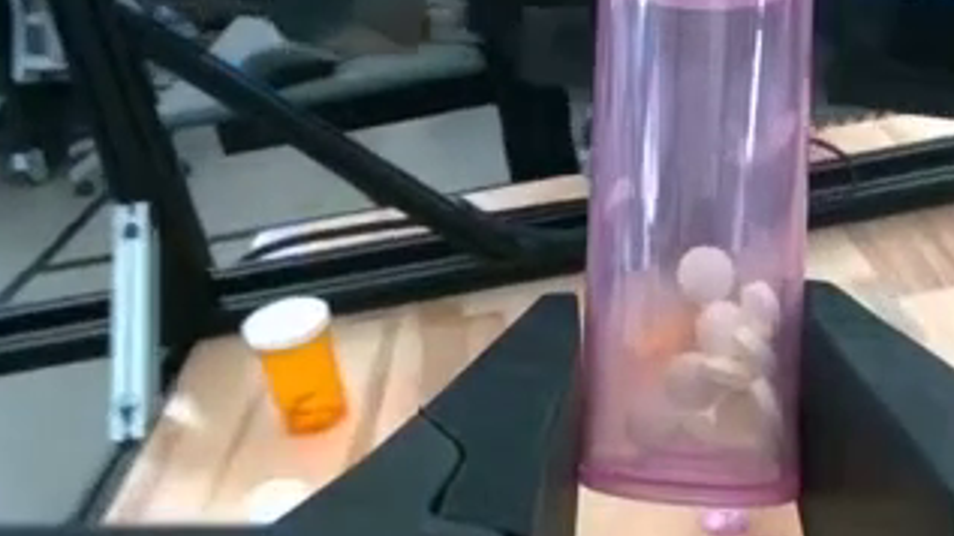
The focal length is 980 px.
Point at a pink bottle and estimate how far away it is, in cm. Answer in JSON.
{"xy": [699, 209], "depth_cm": 9.5}
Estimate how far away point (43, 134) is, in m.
3.65
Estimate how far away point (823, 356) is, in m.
0.09
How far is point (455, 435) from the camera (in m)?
0.07
